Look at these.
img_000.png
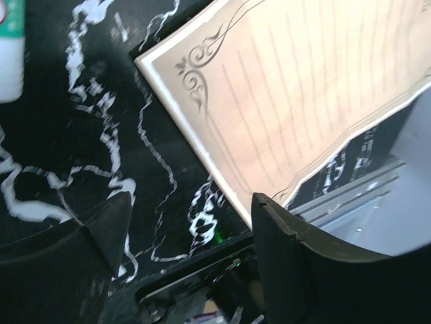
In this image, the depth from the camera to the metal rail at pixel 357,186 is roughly 38.3 cm.
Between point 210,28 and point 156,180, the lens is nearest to point 210,28.
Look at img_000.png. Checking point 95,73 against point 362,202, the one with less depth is point 95,73.
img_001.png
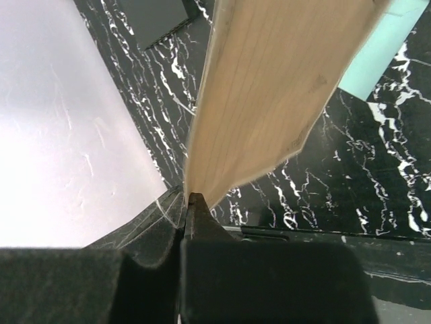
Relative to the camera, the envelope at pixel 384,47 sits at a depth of 32.2 cm.
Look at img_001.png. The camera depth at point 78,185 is 70.9 cm.
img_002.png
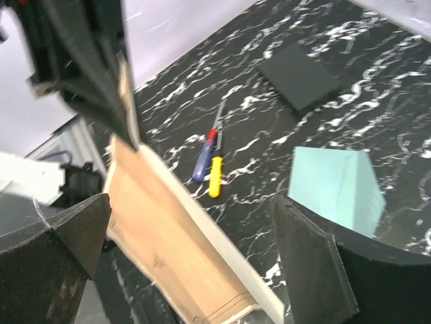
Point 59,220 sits 10.2 cm from the camera.
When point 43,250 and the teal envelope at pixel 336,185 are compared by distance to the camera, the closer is point 43,250.
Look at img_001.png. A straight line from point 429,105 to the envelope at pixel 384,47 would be 7.8 cm long.
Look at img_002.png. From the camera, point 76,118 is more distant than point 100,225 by 67.7 cm.
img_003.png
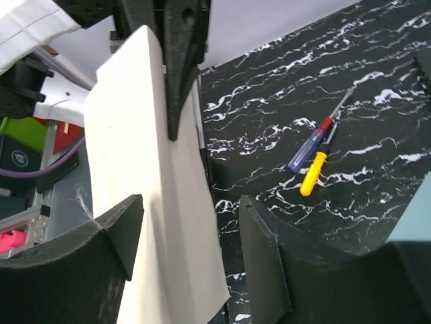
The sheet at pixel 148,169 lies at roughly 16.0 cm from the camera.
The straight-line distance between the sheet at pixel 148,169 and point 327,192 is 41.6 cm.
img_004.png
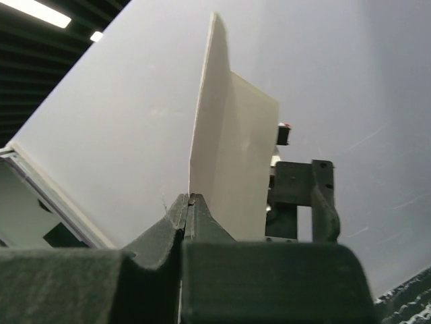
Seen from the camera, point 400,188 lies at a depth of 71.2 cm.
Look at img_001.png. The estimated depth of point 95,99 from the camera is 75.9 cm.
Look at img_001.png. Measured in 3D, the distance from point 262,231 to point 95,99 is 53.9 cm.
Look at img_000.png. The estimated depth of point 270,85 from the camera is 18.9 cm.
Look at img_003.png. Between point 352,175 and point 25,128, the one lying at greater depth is point 25,128.
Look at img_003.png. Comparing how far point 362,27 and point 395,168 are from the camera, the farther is point 362,27.
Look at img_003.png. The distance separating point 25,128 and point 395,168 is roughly 251.0 cm.
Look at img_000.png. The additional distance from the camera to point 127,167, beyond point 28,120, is 4.3 cm.
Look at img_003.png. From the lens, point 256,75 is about 68.6 cm away.
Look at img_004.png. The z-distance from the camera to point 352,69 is 67.0 cm.
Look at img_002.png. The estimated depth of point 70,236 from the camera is 10.1 cm.
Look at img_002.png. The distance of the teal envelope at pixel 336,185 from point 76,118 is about 69.2 cm.
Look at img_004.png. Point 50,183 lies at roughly 81.9 cm from the camera.
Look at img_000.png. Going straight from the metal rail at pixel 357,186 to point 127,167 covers 32.0 cm.
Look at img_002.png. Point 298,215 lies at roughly 11.0 cm from the camera.
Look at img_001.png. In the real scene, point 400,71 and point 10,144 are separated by 72.6 cm, point to point.
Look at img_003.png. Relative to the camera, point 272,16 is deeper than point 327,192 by 19.8 cm.
